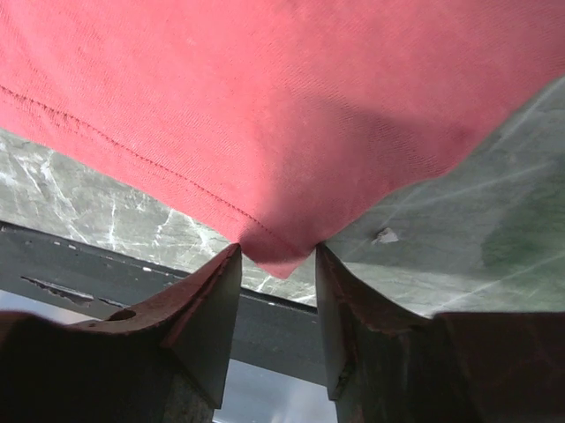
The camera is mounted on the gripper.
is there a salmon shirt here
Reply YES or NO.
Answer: YES
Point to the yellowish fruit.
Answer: I can't see the yellowish fruit here.
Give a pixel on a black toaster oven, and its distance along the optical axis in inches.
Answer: No black toaster oven in view, so I can't say.
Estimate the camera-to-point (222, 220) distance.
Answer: approx. 5.8in
